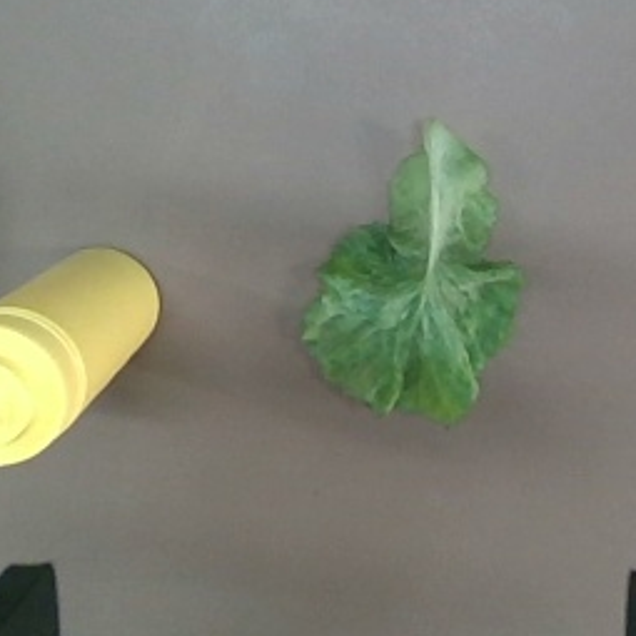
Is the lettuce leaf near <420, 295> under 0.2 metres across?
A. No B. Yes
B
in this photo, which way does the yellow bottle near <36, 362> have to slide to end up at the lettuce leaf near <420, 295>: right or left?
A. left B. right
B
